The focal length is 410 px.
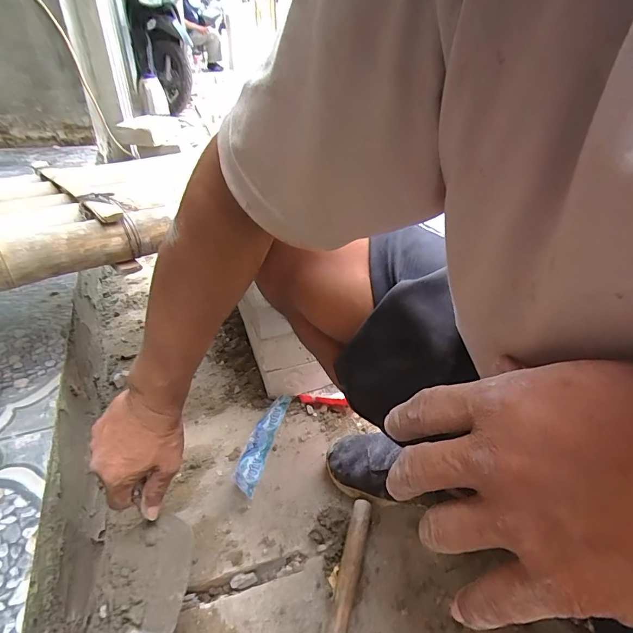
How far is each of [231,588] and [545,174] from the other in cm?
58.7

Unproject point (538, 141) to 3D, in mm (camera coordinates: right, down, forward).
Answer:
(89, -71, 165)

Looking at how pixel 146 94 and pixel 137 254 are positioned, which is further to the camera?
pixel 146 94

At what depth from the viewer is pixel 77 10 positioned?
1.354 m

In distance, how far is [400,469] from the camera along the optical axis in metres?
0.204

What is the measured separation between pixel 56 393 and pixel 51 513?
15.4cm

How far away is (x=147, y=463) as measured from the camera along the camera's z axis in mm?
419

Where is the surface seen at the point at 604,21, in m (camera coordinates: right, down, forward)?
(0.097, -0.099, 0.137)

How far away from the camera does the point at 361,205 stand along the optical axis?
10.22 inches

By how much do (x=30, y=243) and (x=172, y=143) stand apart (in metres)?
1.468

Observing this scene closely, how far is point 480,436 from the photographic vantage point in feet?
0.550

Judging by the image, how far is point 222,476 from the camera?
631mm

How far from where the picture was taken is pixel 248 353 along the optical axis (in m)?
0.840

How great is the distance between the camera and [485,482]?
6.34 inches

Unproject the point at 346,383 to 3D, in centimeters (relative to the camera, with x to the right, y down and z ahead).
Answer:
(3.0, 6.7, 41.0)

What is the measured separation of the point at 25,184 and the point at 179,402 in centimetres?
42.5

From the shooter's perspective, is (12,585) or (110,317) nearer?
(12,585)

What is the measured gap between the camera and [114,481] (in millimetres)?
411

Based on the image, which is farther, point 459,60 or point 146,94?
point 146,94

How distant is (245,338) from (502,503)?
29.62 inches

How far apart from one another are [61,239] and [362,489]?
20.01 inches

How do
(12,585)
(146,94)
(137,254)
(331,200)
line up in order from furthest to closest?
(146,94) > (137,254) > (12,585) > (331,200)

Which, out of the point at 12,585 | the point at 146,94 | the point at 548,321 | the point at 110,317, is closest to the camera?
the point at 548,321
